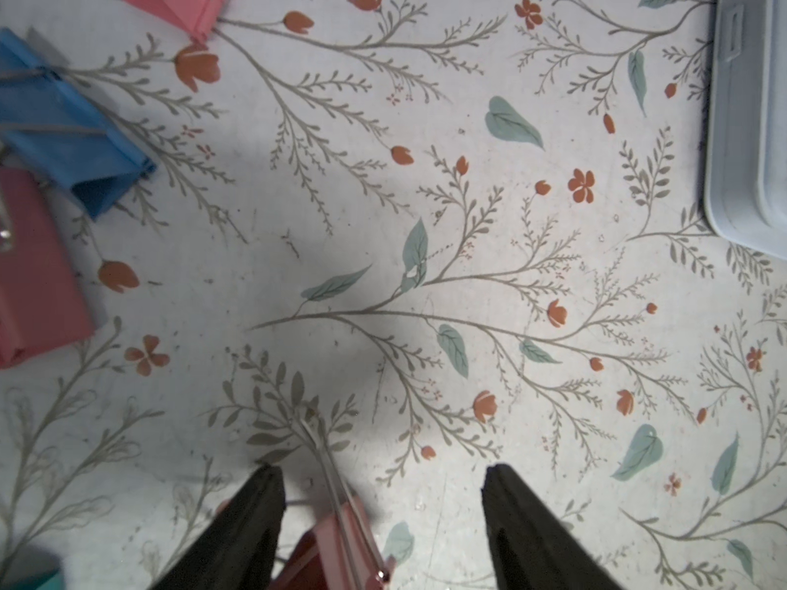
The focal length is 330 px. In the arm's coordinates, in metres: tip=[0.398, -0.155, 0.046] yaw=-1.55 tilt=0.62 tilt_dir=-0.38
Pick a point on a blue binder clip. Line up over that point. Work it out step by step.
Blue binder clip: at (43, 119)
Where the gripper would land: (357, 444)
Error right in the image ~ -0.097 m
Error up in the image ~ 0.099 m
Image right, in the arm's axes = (cos(yaw), sin(yaw)) = (cos(-1.55), sin(-1.55)) = (0.021, -1.000)
Image up, in the arm's axes = (-sin(yaw), cos(yaw)) = (1.000, 0.021)
Move = error right * image right + error up * image up = -0.097 * (0.021, -1.000) + 0.099 * (1.000, 0.021) = (0.097, 0.099) m
Target = tip + move = (0.398, -0.155) + (0.097, 0.099) = (0.495, -0.056) m
Length of the move = sqrt(0.097**2 + 0.099**2) = 0.139 m
Lined up before the move (within 0.02 m)? 0.139 >= 0.02, so no
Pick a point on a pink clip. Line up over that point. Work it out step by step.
Pink clip: at (37, 318)
Where the gripper would land: (357, 444)
Error right in the image ~ -0.093 m
Error up in the image ~ 0.044 m
Image right, in the arm's axes = (cos(yaw), sin(yaw)) = (cos(-1.55), sin(-1.55)) = (0.021, -1.000)
Image up, in the arm's axes = (-sin(yaw), cos(yaw)) = (1.000, 0.021)
Move = error right * image right + error up * image up = -0.093 * (0.021, -1.000) + 0.044 * (1.000, 0.021) = (0.042, 0.094) m
Target = tip + move = (0.398, -0.155) + (0.042, 0.094) = (0.440, -0.061) m
Length of the move = sqrt(0.042**2 + 0.094**2) = 0.103 m
Lined up before the move (within 0.02 m)? 0.103 >= 0.02, so no
